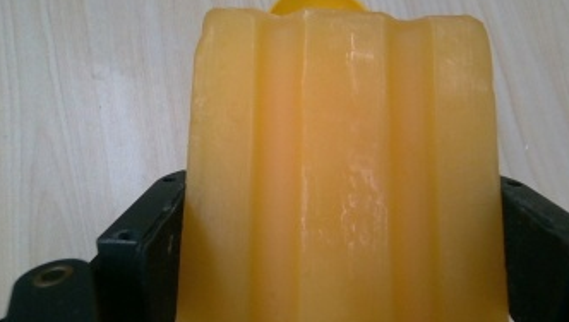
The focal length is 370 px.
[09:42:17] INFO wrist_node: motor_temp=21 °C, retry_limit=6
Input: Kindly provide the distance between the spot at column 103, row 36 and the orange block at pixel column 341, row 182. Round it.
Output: Looks like 23 centimeters.
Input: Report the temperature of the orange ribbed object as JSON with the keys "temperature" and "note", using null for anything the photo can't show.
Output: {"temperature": null, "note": "The photo can't show the object's temperature."}
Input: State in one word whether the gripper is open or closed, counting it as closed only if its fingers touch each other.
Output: Open
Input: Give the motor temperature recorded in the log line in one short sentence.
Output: The motor temperature is 21 °C.
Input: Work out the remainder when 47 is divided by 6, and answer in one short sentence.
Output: The remainder is 5.
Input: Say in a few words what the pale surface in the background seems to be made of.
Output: Light wood or wood-effect laminate
